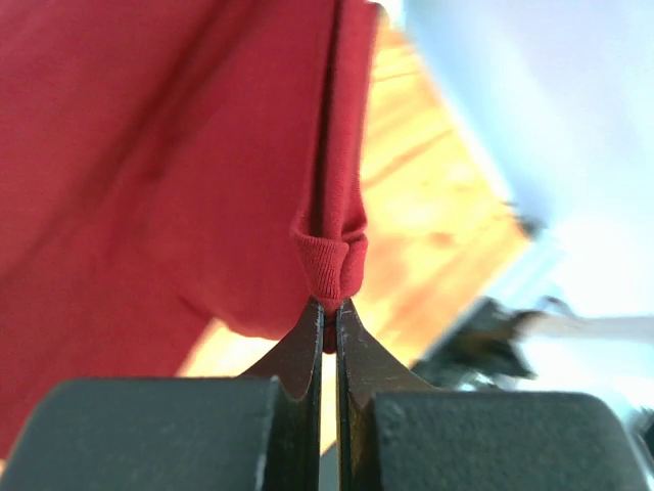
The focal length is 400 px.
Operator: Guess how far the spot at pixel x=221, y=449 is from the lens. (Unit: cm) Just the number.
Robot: 3.0
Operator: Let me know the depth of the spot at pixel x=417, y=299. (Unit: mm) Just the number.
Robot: 622
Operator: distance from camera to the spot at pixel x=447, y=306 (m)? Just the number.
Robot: 0.641
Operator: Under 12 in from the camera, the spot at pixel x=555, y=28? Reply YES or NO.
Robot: NO
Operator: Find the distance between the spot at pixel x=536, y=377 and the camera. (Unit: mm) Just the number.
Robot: 484
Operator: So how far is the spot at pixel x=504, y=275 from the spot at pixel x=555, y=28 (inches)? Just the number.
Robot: 15.2
